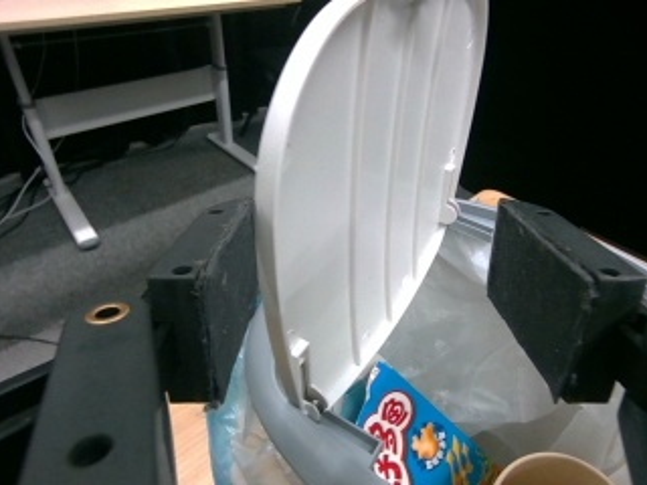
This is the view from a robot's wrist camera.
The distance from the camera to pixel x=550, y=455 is 23 cm.
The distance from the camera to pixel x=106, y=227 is 170 cm.
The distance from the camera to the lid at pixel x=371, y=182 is 16 cm.
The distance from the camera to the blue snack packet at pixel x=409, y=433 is 28 cm.
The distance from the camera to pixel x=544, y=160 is 113 cm.
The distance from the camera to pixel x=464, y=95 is 22 cm.
